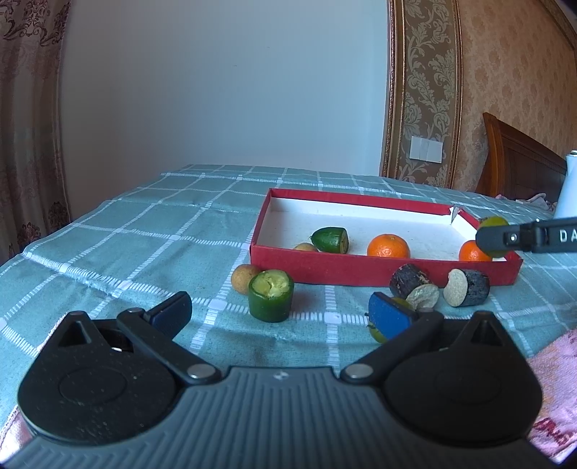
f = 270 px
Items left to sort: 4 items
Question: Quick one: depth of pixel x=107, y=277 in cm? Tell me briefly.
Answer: It's 21.6 centimeters away.

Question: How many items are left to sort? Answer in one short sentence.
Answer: There are 4 items left to sort.

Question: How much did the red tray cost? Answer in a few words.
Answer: Can't tell from the photo

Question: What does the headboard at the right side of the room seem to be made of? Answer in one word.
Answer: Wood

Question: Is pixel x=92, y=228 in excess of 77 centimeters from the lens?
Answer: no

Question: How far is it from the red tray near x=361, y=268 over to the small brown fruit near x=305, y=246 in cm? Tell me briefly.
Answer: I get 5.3 centimeters.

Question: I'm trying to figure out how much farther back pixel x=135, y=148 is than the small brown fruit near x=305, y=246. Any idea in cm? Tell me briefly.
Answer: Close to 59.3 centimeters.

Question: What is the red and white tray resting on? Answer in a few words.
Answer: A checked blue-green cloth

